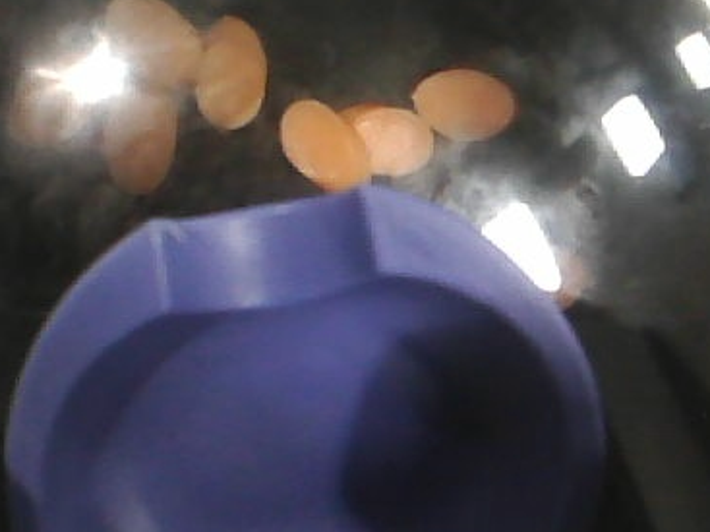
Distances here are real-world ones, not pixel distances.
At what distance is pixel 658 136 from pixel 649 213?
0.048 feet

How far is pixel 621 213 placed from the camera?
7.15 inches

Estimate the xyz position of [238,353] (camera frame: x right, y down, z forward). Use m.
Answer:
(-0.010, 0.008, 0.085)

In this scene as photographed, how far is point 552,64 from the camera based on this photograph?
175mm

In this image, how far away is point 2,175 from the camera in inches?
6.73

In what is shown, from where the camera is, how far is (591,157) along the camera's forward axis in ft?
0.59

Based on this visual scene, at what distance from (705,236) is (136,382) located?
0.13 m

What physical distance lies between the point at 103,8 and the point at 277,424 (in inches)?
4.18

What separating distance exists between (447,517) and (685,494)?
0.02 metres

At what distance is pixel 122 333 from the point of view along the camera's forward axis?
81mm

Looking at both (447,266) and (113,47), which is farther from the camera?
(113,47)

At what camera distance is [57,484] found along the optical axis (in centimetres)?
8.5

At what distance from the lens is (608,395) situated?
97 millimetres

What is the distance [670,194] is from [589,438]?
0.10m

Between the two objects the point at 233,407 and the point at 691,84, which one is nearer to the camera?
the point at 233,407

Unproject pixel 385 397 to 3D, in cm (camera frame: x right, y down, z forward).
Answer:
(0.3, 1.2, 8.9)

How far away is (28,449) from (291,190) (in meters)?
0.11

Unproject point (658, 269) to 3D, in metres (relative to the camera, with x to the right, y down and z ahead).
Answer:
(0.057, 0.000, 0.184)

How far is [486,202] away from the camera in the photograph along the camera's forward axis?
0.18 meters

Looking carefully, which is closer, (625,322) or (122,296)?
(122,296)

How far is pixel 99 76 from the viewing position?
0.554 feet
